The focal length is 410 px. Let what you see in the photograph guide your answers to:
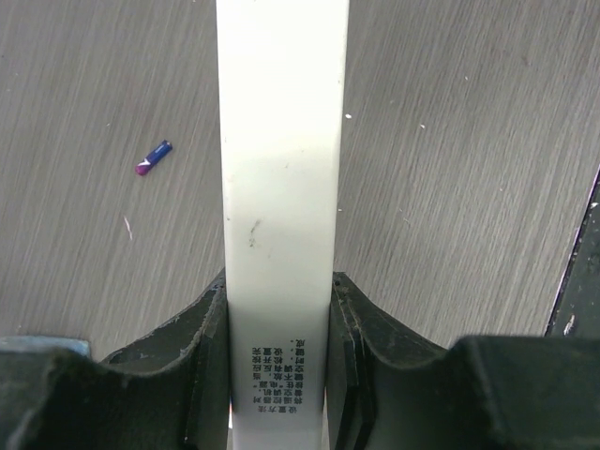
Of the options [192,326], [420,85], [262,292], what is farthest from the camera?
[420,85]

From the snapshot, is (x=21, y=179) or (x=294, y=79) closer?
(x=294, y=79)

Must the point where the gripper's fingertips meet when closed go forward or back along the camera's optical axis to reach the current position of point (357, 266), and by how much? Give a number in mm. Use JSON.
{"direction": "forward", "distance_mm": 186}

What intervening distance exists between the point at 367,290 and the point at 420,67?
0.187 meters

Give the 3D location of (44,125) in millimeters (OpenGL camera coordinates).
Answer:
(-286, 112, -446)

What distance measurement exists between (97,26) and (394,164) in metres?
0.355

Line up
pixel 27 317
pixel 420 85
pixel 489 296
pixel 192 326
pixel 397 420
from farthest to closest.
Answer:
pixel 27 317, pixel 420 85, pixel 489 296, pixel 192 326, pixel 397 420

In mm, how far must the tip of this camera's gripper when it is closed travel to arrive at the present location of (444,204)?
211

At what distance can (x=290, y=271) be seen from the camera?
107 millimetres

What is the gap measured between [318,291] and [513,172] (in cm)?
25.9

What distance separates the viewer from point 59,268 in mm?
425

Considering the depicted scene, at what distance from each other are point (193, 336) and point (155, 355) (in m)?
0.013

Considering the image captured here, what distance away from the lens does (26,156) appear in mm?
450

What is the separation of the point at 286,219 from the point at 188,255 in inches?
11.73

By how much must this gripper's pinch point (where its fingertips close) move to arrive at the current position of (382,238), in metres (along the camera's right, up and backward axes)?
(0.072, 0.008, -0.182)

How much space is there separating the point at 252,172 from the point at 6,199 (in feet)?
1.584

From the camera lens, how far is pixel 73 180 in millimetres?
428

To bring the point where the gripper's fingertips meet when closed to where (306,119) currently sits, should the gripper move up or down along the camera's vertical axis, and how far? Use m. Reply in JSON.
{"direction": "up", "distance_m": 0.043}

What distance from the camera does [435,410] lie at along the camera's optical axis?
4.6cm

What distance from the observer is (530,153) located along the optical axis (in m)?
0.305

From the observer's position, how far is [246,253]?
0.344ft

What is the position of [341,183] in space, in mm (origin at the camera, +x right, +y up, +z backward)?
(35, 35, -344)

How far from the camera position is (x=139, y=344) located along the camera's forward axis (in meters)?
0.079

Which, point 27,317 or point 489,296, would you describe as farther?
point 27,317

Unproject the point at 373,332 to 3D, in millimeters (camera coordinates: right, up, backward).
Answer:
(15, -23, -85)

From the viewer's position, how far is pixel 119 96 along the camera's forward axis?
1.374 ft

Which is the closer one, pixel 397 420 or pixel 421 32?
pixel 397 420
